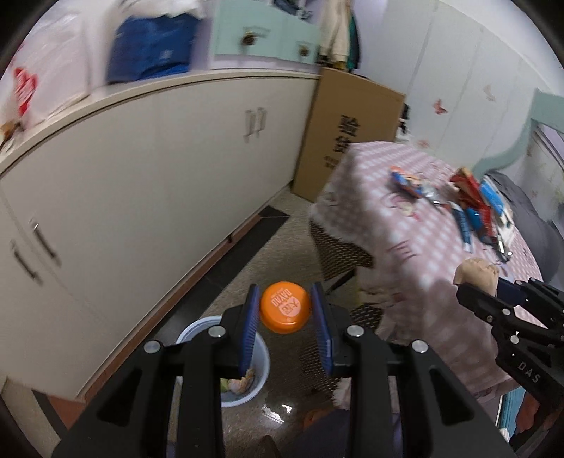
- Estimate the distance between the camera and the point at (x=237, y=272). Measure in m. A rough figure will do. Format: JSON
- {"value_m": 0.94}
- Work out how far the point at (x=152, y=332) is from the camera's viewpoint. Measure in m. A rough figure will do. Format: JSON
- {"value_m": 0.67}
- From the camera's point of view, is the point at (x=283, y=218) or the point at (x=251, y=281) farther away? Format: JSON
- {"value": "point at (x=283, y=218)"}
- Give me the range from the camera to the point at (x=397, y=69). Measure in m. A rough figure will do. Format: JSON
- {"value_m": 1.09}
- How far is the point at (x=237, y=185) from where the picture was taken? Measure in m. A rough figure will do. Format: JSON
- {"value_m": 0.84}
